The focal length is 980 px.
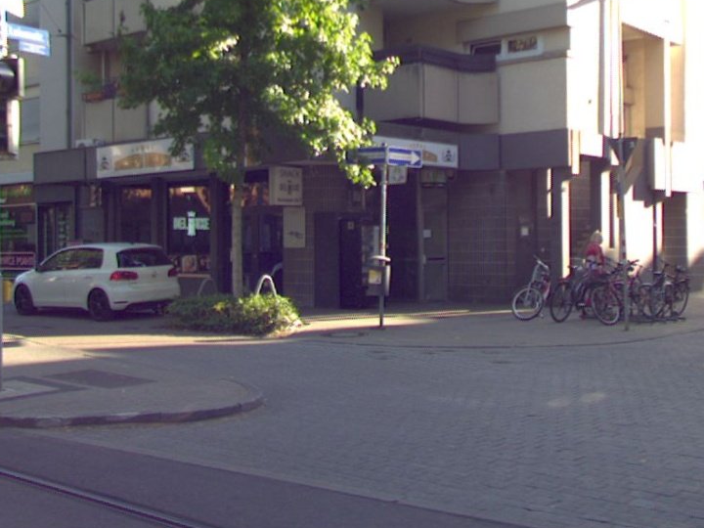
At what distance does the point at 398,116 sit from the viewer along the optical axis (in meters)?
21.0

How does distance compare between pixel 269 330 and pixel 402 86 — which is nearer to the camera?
pixel 269 330

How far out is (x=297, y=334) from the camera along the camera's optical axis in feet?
51.3

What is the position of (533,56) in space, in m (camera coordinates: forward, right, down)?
(21.60, 4.02, -4.49)

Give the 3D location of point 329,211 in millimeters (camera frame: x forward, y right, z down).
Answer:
(21156, -502, -1104)

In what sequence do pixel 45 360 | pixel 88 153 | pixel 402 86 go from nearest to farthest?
pixel 45 360, pixel 402 86, pixel 88 153

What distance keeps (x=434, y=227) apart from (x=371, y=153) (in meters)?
6.95

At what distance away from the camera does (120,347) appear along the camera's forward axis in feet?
44.0

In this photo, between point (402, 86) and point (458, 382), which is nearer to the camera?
point (458, 382)

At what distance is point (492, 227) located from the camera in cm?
2220

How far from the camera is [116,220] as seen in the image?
26.3 meters

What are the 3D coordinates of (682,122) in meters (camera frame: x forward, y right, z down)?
(26.54, 8.93, -3.73)

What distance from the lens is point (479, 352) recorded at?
1311cm

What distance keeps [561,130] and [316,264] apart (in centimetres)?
597

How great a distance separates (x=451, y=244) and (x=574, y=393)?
13.3 meters

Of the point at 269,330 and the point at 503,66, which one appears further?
the point at 503,66

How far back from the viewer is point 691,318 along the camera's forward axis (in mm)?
18608

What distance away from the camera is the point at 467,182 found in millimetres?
22609

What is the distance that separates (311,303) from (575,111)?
7.02 meters

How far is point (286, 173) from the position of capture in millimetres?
20860

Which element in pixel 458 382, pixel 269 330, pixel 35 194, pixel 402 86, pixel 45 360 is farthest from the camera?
pixel 35 194

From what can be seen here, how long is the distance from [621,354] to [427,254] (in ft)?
36.3

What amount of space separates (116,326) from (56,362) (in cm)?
658
